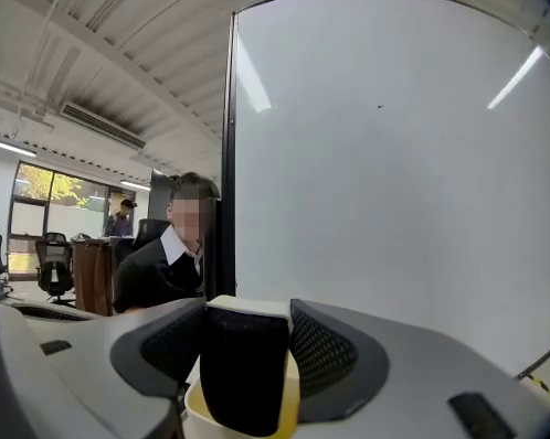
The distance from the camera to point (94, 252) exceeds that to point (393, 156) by 0.68m.
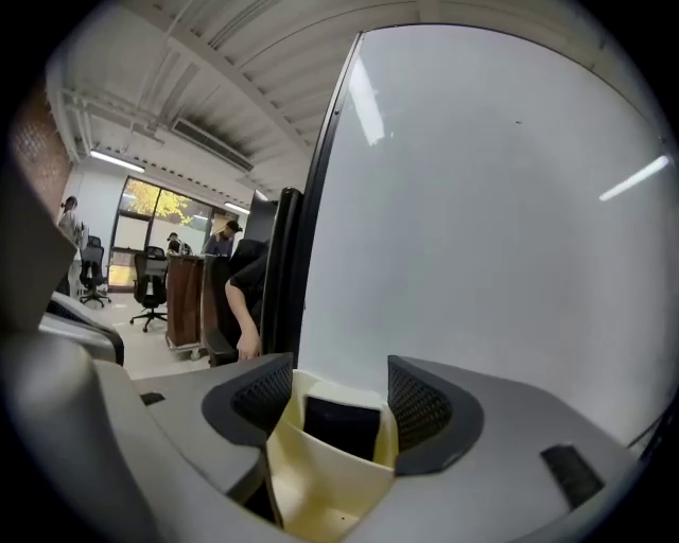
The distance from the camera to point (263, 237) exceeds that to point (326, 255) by 1.19m.
